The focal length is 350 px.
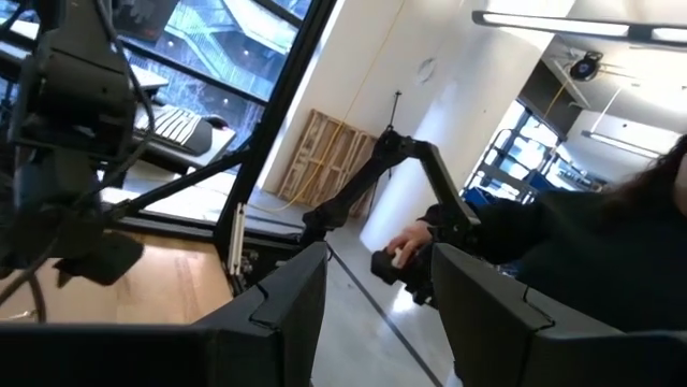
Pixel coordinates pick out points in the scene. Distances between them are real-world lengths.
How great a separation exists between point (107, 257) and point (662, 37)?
112.12 inches

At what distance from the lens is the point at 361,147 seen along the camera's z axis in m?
3.828

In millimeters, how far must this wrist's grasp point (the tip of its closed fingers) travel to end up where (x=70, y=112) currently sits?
324

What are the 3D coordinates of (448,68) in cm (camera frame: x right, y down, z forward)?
(105.0, -133.3, 358.4)

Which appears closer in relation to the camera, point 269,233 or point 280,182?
point 269,233

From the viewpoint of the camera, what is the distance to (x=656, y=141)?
4279 mm

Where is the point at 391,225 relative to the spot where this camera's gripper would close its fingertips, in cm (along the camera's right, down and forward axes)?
(44.7, 26.8, 346.6)

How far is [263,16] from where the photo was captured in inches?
127.97

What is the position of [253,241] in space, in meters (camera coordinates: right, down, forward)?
(-0.227, 0.107, 0.848)

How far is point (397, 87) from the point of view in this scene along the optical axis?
11.655ft

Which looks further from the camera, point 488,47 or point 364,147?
point 364,147

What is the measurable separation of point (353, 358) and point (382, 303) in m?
0.825

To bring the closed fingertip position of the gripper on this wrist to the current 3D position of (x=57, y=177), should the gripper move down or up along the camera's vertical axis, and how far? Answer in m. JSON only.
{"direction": "up", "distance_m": 0.034}

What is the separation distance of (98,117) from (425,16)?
3.590 meters

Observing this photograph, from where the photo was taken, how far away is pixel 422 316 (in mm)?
2933

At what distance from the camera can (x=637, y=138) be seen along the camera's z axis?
4.412 meters

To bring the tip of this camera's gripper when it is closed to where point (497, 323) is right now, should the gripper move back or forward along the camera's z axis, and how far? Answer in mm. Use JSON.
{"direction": "back", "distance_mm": 41}

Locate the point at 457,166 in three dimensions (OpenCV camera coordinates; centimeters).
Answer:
(111.2, -31.1, 347.7)

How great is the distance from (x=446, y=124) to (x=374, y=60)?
3.122 ft

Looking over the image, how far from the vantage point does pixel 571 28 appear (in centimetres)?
244.7

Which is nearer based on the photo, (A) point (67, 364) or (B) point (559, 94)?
(A) point (67, 364)

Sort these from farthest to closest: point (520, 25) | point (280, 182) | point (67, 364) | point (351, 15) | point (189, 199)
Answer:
point (280, 182) > point (351, 15) > point (520, 25) > point (189, 199) > point (67, 364)

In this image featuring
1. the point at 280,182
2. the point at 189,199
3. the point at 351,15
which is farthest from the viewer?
the point at 280,182

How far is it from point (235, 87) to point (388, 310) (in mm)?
2499

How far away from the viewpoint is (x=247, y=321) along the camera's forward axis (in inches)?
2.32

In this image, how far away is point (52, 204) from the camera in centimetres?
27.1

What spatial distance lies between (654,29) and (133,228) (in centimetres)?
283.3
